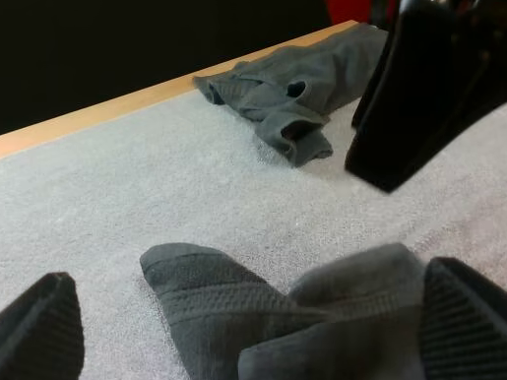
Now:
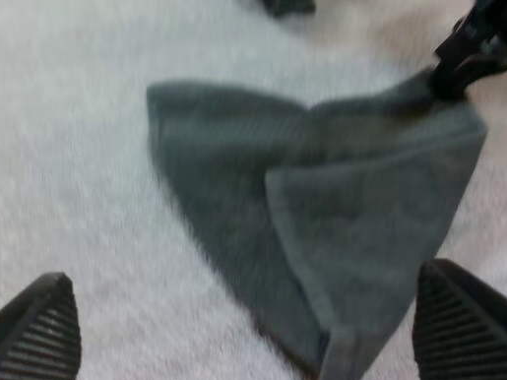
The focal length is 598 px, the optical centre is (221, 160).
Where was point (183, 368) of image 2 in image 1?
out of view
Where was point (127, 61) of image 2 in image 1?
[173, 230]
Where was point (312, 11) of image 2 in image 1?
[330, 153]
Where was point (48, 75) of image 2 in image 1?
[107, 256]
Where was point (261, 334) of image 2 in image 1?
out of view
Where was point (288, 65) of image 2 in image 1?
[316, 204]
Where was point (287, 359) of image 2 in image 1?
out of view
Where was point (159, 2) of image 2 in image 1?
[195, 175]
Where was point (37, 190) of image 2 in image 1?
[107, 358]
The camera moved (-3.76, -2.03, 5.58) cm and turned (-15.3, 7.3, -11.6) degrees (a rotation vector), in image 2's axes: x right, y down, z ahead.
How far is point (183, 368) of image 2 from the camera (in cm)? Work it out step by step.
In image 1: out of view, so can't triangulate
Depth by eye ≈ 36.0 cm
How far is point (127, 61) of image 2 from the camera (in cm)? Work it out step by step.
In image 1: (173, 230)
Lens distortion: small
Without the rotation = (173, 230) rotated by (15.3, -7.3, 11.6) degrees = (97, 51)
Disparity in x = 97 − 127 = -30 px
Pixels from centre = 97 − 221 = -124 px
Depth = (focal length × move right − pixels from centre × move ahead) ÷ disparity = (598 × (-3.76) − (-124) × 5.58) ÷ (-30) = (-2248.48 − (-691.92)) ÷ (-30) = -1556.56 ÷ (-30) = 51.9 cm
